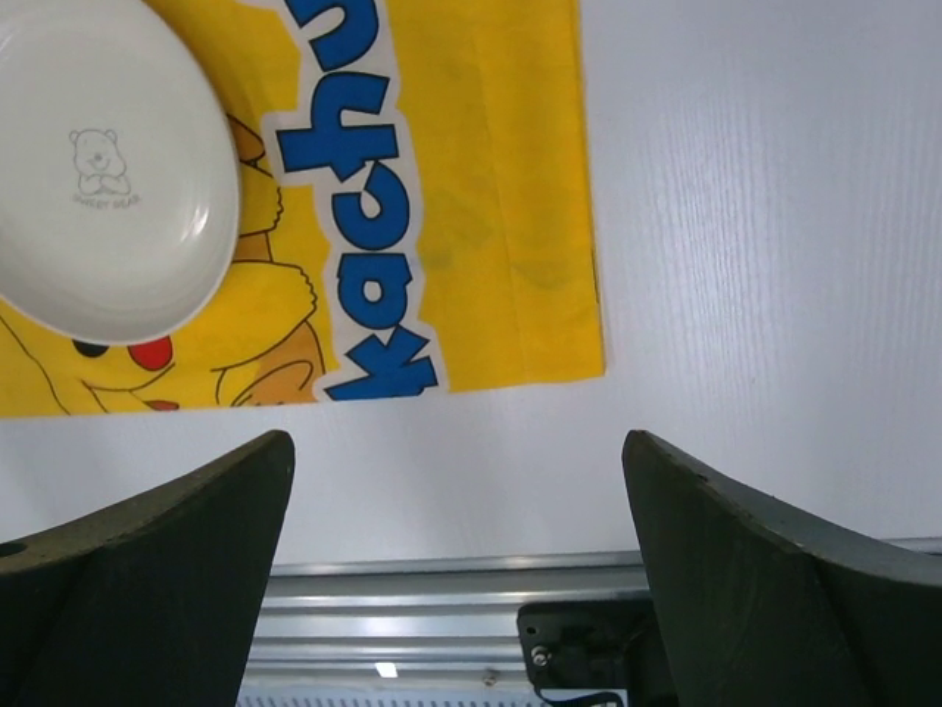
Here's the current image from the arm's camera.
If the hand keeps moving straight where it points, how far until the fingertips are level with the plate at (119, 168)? 215 mm
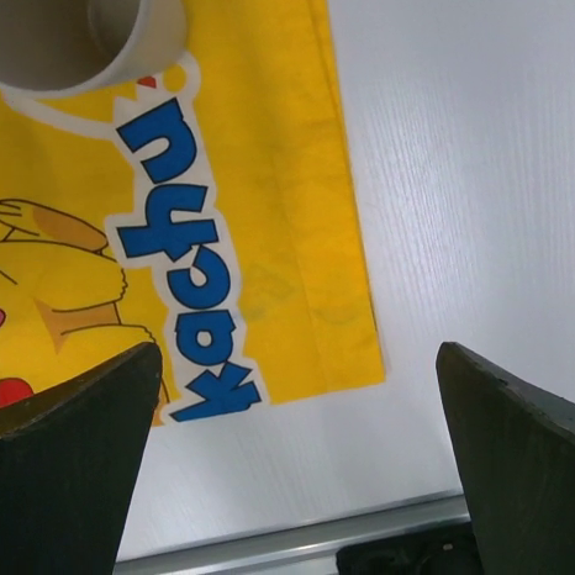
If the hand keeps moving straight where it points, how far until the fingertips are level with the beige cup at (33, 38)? 148 mm
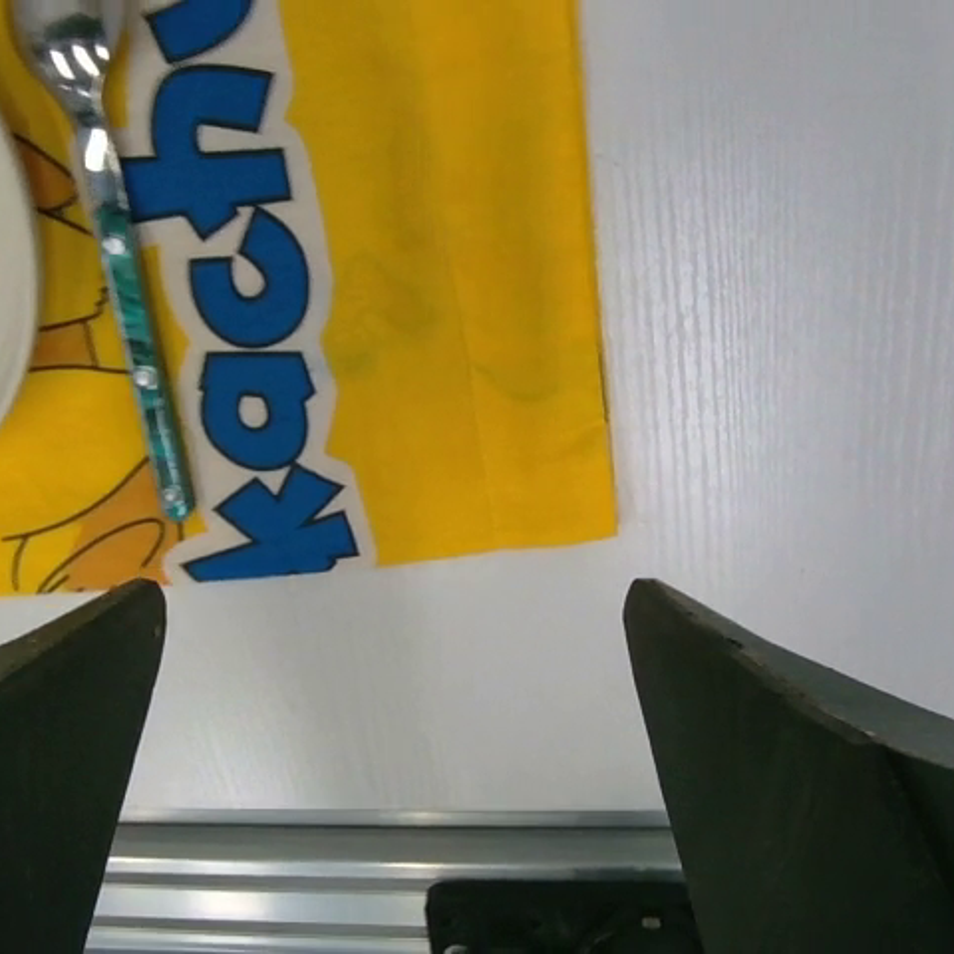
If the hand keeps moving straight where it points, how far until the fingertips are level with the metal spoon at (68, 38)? 191 mm
